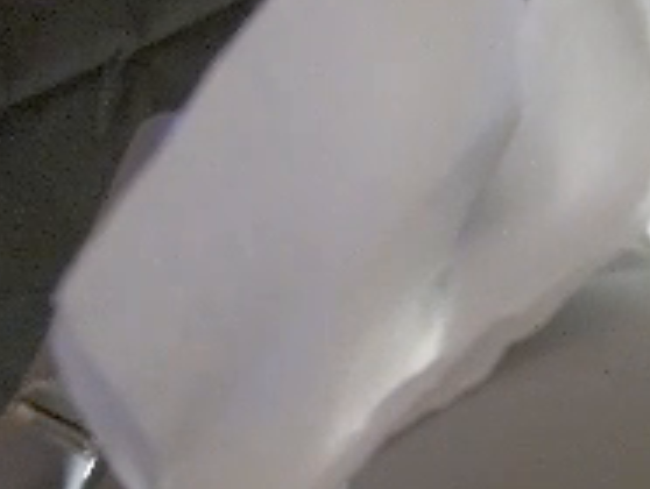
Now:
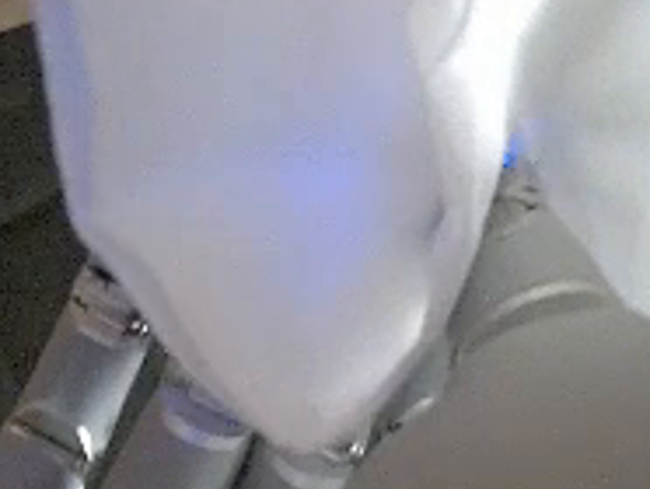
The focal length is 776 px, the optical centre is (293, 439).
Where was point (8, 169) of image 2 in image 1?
out of view
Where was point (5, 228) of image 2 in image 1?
out of view
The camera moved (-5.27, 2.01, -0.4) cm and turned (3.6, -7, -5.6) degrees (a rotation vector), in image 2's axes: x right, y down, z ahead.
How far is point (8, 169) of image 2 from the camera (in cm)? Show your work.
Match in image 1: out of view, so can't triangulate
Depth by eye ≈ 48.7 cm
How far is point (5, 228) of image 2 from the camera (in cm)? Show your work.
Match in image 1: out of view, so can't triangulate
Depth by eye ≈ 49.6 cm
